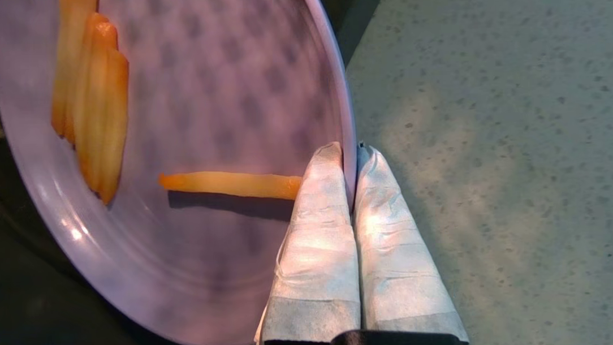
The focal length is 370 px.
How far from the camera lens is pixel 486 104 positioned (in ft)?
0.547

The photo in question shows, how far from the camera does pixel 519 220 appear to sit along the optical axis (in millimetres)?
173

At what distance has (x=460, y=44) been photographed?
16.5 centimetres

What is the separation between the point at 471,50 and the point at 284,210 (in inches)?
4.33

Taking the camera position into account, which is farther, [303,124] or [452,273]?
[452,273]

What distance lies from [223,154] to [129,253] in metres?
0.082

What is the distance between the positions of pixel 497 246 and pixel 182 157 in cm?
16.3

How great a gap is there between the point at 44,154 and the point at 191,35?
109 mm

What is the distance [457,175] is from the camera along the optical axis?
0.592 ft

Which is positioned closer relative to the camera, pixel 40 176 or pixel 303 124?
pixel 303 124

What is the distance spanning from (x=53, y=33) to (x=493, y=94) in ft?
0.709

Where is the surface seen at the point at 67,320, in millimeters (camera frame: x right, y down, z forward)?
(-171, 106, 260)

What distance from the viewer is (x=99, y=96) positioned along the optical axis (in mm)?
181

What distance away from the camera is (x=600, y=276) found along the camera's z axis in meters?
0.165

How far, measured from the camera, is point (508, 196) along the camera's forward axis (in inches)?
6.81

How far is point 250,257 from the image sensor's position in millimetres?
172

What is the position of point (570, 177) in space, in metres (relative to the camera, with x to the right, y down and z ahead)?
(0.117, 0.002, 0.160)

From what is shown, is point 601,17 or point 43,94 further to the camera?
point 43,94

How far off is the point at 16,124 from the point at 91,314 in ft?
0.486

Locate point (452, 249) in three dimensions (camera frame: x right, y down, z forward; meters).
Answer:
(0.076, 0.040, 0.191)

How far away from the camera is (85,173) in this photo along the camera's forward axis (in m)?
0.196
